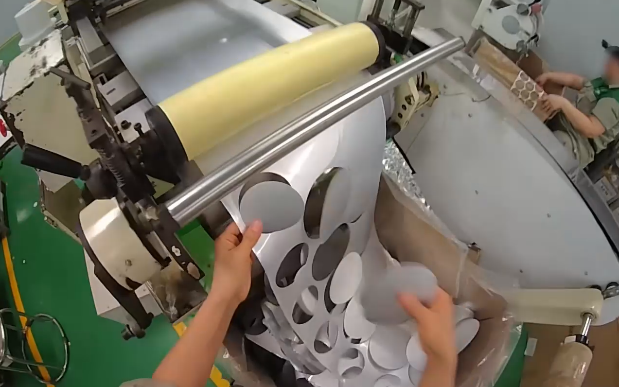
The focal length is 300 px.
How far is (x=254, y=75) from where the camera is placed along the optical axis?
1.161ft

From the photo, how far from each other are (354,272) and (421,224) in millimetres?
212

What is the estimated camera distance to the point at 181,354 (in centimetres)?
30.9

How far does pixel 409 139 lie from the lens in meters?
0.78

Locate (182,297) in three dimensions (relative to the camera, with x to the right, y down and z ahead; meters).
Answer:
(-0.256, 0.207, 0.539)

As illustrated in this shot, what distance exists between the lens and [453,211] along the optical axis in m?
0.78

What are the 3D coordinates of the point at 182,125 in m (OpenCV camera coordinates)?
(-0.142, -0.078, 0.311)

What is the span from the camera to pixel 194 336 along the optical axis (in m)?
0.32

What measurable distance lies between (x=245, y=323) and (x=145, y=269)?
0.64 meters

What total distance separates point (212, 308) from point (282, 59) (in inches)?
13.04

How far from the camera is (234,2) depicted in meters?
0.63

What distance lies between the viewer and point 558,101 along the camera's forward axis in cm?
116.6

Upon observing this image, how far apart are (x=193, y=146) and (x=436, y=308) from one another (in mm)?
368

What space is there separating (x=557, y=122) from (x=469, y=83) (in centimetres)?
144.5

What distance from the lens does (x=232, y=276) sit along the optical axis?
35.2 cm

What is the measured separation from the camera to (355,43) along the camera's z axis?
0.43 meters

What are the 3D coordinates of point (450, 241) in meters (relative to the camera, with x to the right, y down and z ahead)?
(0.337, 0.112, 0.655)

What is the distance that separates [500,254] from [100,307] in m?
1.33
